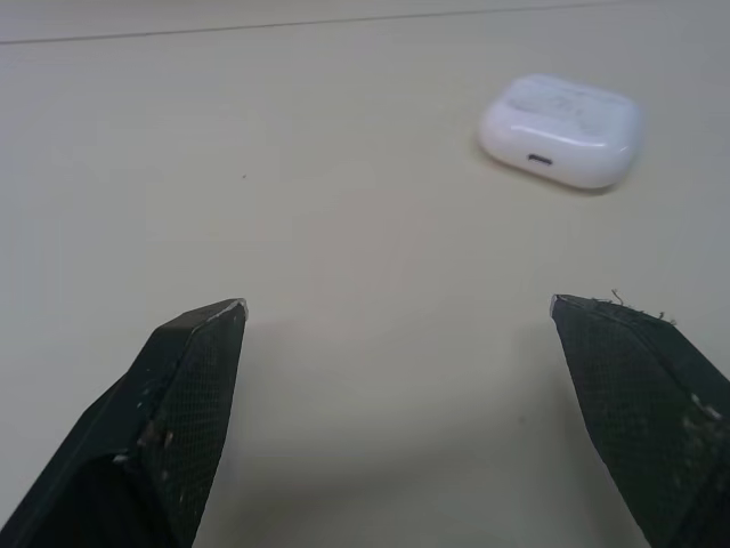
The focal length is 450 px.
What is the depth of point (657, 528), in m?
0.066
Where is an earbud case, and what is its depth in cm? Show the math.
Position in the image: (559, 128)
Edges: (490, 106), (637, 155)
Size in pixels = sqrt((637 - 490)^2 + (155 - 106)^2) = 155 px
Actual size: about 5.2 cm
Depth = focal length * actual size / size in pixels = 450 * 5.2 / 155 = 15.1 cm
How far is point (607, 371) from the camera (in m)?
0.079
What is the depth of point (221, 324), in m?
0.085
